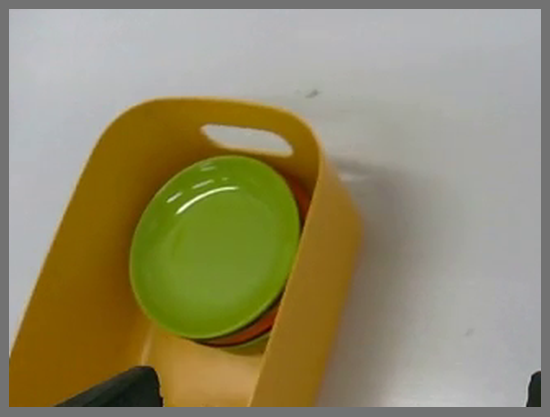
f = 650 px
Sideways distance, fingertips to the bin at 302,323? Left 38 millimetres.
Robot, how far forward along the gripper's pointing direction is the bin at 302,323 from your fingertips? About 189 millimetres.
